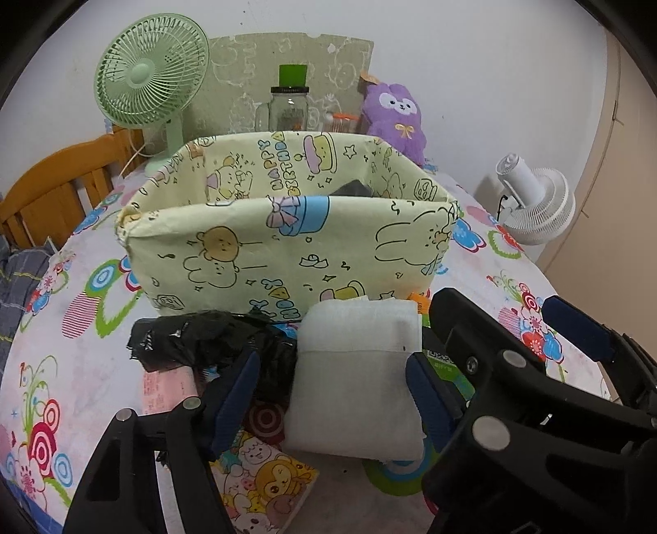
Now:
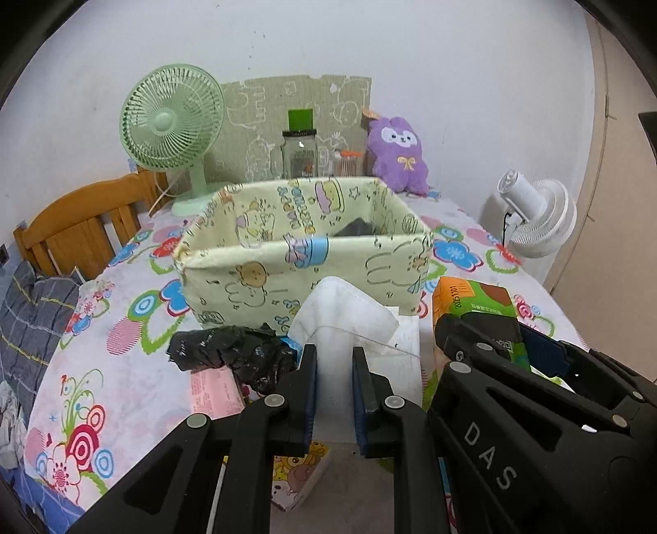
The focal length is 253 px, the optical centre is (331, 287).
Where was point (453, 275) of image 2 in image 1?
[455, 254]
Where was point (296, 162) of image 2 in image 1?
[284, 121]
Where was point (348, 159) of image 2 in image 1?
[340, 122]
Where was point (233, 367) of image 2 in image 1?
[192, 363]
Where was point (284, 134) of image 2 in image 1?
[273, 90]
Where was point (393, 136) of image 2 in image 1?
[392, 102]
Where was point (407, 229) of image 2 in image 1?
[422, 196]
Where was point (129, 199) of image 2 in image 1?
[103, 162]
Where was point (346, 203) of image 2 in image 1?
[339, 163]
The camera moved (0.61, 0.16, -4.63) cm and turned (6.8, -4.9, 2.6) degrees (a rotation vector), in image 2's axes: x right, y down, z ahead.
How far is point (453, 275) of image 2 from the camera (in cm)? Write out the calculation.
Same point in image 1: (455, 254)
Lens distortion: too large to triangulate
Depth ≈ 29.9 cm
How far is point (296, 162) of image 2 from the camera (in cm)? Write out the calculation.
Same point in image 1: (284, 121)
Lens distortion: too large to triangulate
Depth ≈ 46.6 cm
